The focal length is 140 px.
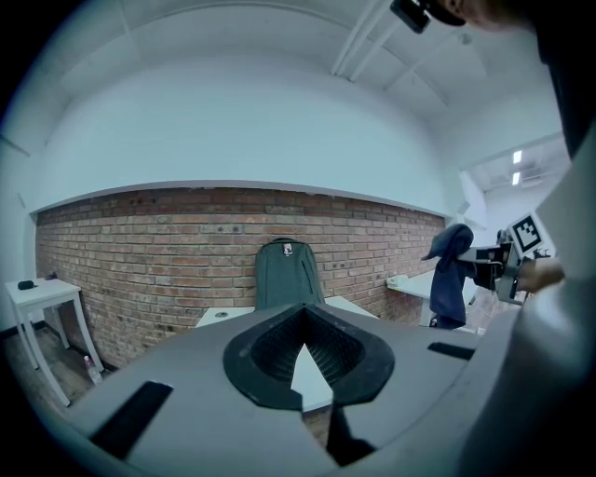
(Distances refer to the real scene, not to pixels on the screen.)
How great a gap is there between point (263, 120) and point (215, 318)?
109.9 centimetres

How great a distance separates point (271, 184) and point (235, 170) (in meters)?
0.199

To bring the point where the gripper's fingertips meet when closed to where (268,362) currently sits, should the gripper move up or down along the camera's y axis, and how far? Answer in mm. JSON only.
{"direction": "down", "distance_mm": 19}

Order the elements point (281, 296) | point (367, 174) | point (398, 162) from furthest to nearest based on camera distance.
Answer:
point (398, 162) > point (367, 174) > point (281, 296)

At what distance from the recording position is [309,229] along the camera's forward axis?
2.814 feet

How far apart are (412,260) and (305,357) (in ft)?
4.364

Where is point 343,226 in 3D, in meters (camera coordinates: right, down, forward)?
(0.288, -0.068, 0.929)

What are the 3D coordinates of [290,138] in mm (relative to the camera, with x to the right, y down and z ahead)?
(-63, -572, 713)

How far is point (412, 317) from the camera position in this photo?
1.122 meters

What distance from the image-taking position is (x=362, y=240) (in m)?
0.969

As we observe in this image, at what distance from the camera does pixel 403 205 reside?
1.006m

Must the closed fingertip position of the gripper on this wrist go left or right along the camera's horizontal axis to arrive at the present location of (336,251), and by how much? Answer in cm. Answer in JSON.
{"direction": "right", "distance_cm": 22.7}

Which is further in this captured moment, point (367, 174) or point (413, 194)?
point (413, 194)

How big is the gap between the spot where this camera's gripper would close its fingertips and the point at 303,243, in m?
0.659

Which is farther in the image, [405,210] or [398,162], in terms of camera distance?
[405,210]

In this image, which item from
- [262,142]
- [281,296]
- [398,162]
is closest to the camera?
[281,296]

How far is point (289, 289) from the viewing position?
54.0cm

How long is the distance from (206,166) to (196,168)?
5.4 cm

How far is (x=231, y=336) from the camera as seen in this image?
6.1 cm

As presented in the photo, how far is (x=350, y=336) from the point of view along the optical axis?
62 mm

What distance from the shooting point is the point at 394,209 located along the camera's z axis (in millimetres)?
1101

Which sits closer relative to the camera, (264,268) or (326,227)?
(264,268)

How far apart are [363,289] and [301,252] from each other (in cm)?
59.9

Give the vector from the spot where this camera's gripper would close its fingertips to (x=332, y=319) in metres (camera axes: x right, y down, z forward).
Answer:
(0.013, 0.000, -0.028)

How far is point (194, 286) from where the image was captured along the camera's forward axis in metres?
0.641

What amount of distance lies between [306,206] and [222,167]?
52.6cm

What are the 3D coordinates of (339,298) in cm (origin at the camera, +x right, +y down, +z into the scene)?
(24.5, 39.6, 83.4)
